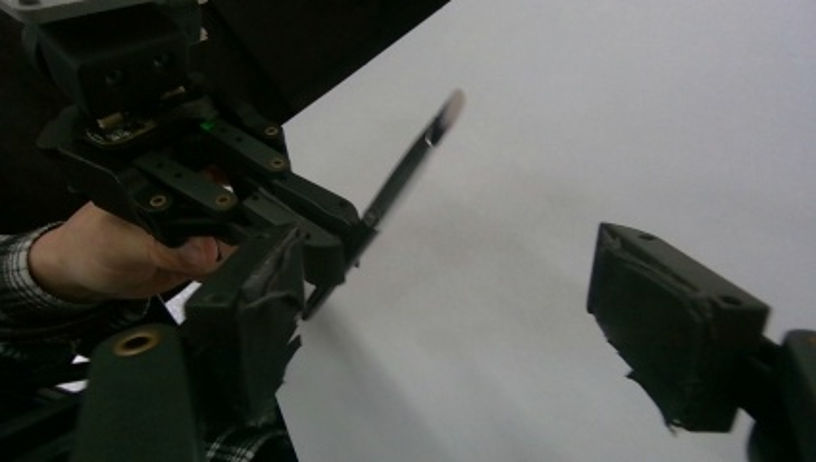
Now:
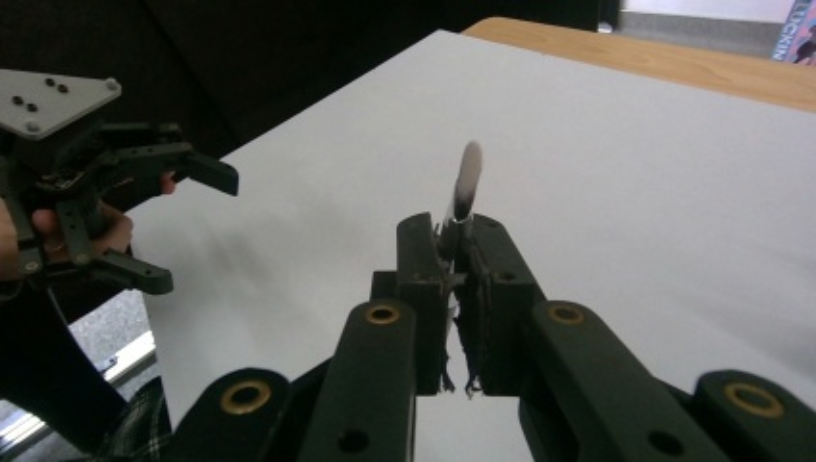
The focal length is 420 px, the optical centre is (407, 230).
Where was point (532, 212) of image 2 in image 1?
[672, 126]
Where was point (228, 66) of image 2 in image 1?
[281, 41]
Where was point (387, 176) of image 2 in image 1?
[478, 111]
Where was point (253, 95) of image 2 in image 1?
[308, 69]
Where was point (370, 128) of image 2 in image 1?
[448, 65]
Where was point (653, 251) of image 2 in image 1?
out of view
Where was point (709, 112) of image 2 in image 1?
out of view
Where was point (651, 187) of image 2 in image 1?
out of view
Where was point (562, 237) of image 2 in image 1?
[723, 149]
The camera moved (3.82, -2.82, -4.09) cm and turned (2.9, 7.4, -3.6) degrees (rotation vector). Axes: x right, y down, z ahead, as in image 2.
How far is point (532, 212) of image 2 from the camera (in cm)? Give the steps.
Same point in image 1: (672, 126)
Lens distortion: small
Corrected for the turn = (672, 126) rotated by (-2.9, -7.4, 3.6) degrees = (604, 168)
Disparity in x = 604 - 532 = 72 px
Pixels from centre = 604 - 407 = 197 px
Depth = (focal length · move right - pixels from centre · move ahead) / disparity = (420 · 3.82 - 197 · (-4.09)) / 72 = (1604.4 - (-805.73)) / 72 = 2410.13 / 72 = 33.5 cm
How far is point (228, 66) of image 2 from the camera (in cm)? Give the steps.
Same point in image 1: (281, 41)
Lens distortion: small
Corrected for the turn = (281, 41) rotated by (-2.9, -7.4, 3.6) degrees = (235, 49)
Disparity in y = 49 - 66 = -17 px
Pixels from centre = 49 - 230 = -181 px
Depth = (focal length · move down - pixels from centre · move ahead) / disparity = (420 · (-2.82) - (-181) · (-4.09)) / (-17) = (-1184.4 - 740.29) / (-17) = -1924.69 / (-17) = 113.2 cm
